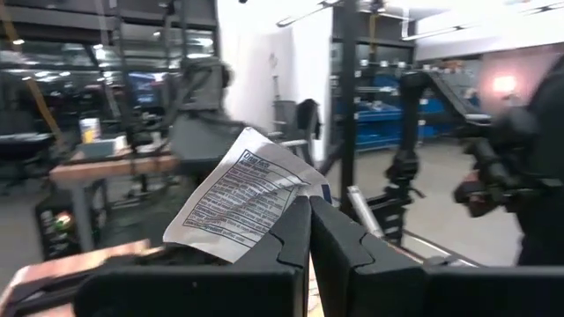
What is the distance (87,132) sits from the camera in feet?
7.305

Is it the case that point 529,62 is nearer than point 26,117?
No

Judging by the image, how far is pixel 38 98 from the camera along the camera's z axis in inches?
139.72

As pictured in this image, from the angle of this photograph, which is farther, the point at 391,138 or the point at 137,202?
the point at 391,138

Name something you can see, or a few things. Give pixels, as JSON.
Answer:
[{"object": "flat white paper packet", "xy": [239, 198]}]

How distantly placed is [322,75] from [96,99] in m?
3.301

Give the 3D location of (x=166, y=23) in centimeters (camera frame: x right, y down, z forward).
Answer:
(-94.5, -111.5, 229.0)

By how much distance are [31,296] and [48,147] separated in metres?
3.815

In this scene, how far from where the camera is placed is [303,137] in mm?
2767

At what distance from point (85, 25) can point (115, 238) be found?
325.2cm

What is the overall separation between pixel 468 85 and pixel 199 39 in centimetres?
456.9

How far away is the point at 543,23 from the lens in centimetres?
404.7

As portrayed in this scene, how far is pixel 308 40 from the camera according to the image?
4456mm

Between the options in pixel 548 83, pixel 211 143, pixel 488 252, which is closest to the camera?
pixel 211 143

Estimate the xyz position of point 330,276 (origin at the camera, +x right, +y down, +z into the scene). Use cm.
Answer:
(1.2, 3.0, 7.5)

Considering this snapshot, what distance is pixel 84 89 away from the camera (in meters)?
3.812

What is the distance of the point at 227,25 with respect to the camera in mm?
4325

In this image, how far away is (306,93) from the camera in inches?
182.37
